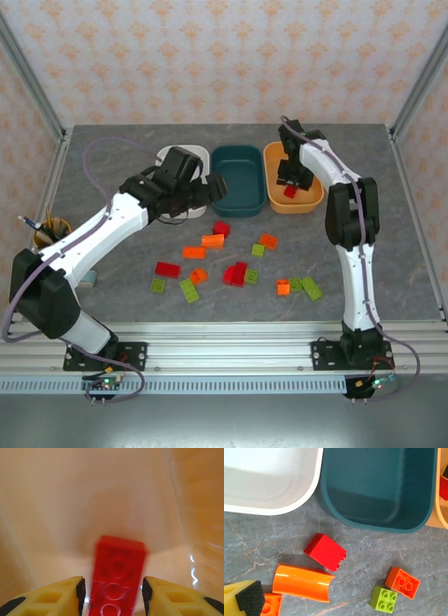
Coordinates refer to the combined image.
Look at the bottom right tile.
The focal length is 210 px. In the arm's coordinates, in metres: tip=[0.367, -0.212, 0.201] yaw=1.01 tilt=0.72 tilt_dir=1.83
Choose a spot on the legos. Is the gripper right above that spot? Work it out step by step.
Legos: pixel (402, 581)
Where the gripper would land: (287, 550)
Error right in the image ≈ 0.167 m
Error up in the image ≈ -0.058 m
Image right, in the arm's axes = (cos(yaw), sin(yaw)) = (cos(1.01), sin(1.01)) = (0.532, 0.847)
Image up, in the arm's axes = (-sin(yaw), cos(yaw)) = (-0.847, 0.532)
Move = error right * image right + error up * image up = 0.167 * (0.532, 0.847) + (-0.058) * (-0.847, 0.532) = (0.138, 0.111) m
Target = tip + move = (0.367, -0.212) + (0.138, 0.111) = (0.505, -0.101) m
Length of the move = sqrt(0.138^2 + 0.111^2) = 0.177 m
Lined up (within 0.02 m)? 0.177 >= 0.02, so no
